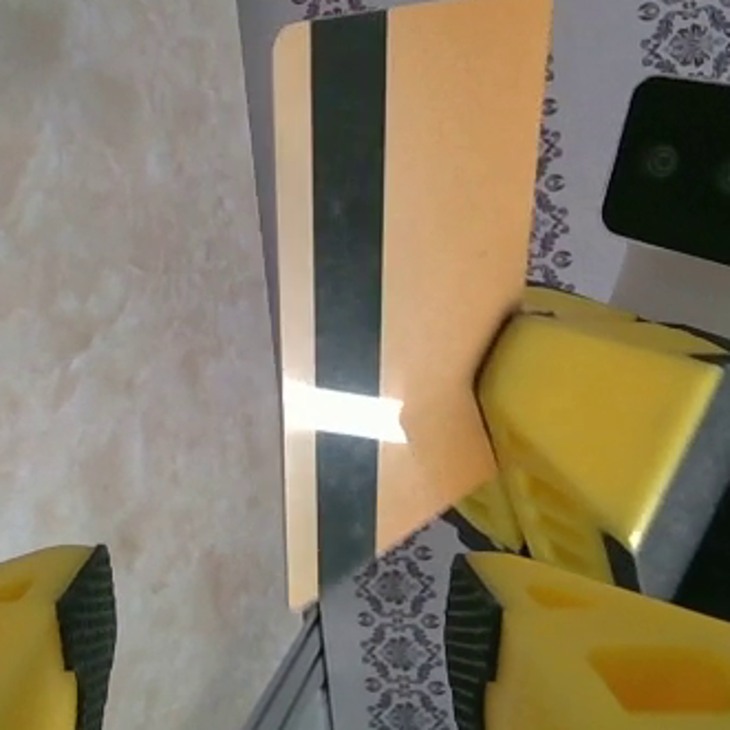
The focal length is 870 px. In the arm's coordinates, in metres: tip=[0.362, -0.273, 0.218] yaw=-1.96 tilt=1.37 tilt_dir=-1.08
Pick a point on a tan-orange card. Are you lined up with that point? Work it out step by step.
Tan-orange card: pixel (444, 223)
Spot straight below the gripper: left of the image
Gap right in the image ≈ 0.021 m
Gap up in the image ≈ 0.052 m
Image right, in the arm's axes = (cos(yaw), sin(yaw)) = (cos(-1.96), sin(-1.96)) = (-0.379, -0.925)
Image up, in the arm's axes = (-sin(yaw), cos(yaw)) = (0.925, -0.379)
Move = gap right × image right + gap up × image up = 0.021 × (-0.379, -0.925) + 0.052 × (0.925, -0.379) = (0.040, -0.039) m
New position = tip + move = (0.362, -0.273) + (0.040, -0.039) = (0.402, -0.312) m
Length of the move = √(0.040² + (-0.039)²) = 0.056 m
Lined up (within 0.02 m)? 0.056 ≥ 0.02, so no
